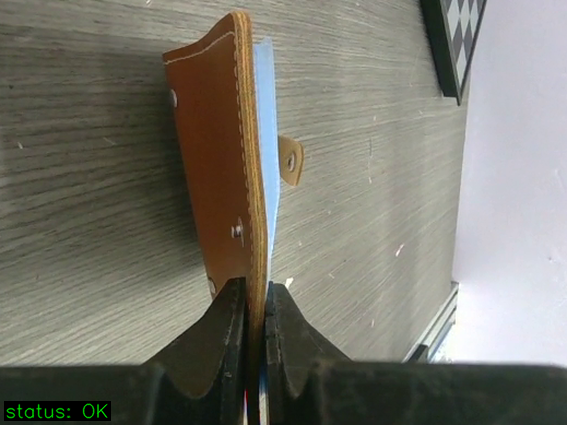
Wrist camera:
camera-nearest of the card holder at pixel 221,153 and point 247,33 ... point 247,33
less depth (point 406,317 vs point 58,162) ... point 58,162
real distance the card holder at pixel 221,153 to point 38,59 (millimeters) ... 71
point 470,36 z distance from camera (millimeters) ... 572
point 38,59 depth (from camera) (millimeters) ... 147
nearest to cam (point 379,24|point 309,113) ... point 309,113
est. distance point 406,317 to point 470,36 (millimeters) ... 340
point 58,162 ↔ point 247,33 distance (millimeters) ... 87
